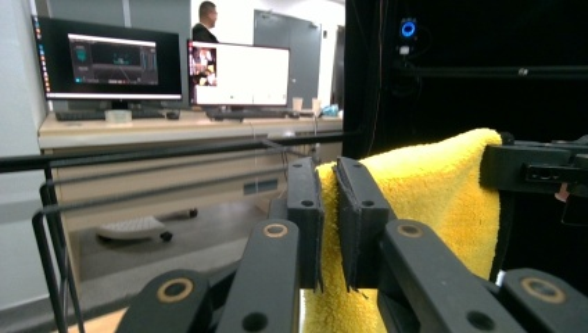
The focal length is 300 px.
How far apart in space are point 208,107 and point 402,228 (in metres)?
1.807

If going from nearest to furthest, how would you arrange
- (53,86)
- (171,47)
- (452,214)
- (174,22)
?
1. (452,214)
2. (53,86)
3. (171,47)
4. (174,22)

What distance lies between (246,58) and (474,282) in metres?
1.876

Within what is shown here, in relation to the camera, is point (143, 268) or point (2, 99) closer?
point (2, 99)

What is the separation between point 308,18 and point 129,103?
4586mm

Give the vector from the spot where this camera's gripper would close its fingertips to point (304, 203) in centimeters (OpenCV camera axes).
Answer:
(-0.7, 0.3, -2.8)

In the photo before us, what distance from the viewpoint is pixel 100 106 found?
5.148 ft

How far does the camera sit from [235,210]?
7.423ft

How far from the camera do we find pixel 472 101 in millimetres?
1297

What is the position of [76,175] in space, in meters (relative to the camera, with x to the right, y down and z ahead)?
(-0.863, 0.035, 1.185)

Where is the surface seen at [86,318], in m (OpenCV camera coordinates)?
(-0.837, 0.611, 1.202)

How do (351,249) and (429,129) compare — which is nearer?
(351,249)

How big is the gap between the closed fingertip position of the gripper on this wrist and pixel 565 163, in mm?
136

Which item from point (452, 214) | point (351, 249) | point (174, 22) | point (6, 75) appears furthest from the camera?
point (174, 22)

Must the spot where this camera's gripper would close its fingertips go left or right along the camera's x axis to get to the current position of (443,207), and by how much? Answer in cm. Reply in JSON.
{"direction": "right", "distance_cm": 6.3}

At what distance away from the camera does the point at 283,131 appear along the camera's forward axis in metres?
1.656

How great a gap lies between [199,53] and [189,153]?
837mm

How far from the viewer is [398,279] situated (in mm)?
63

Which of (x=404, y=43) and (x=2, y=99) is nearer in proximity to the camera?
(x=2, y=99)

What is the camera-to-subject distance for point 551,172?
0.154 metres

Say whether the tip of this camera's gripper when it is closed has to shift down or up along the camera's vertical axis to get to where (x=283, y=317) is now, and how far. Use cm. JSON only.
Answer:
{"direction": "down", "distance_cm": 1.7}

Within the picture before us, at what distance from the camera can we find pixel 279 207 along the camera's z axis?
9.6cm

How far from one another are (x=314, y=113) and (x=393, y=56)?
0.663m

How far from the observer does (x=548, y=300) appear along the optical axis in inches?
2.02

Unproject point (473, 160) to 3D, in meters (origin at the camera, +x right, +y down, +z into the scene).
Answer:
(0.096, -0.003, 0.161)

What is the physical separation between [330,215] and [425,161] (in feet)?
0.197

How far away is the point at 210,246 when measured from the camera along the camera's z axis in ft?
5.805
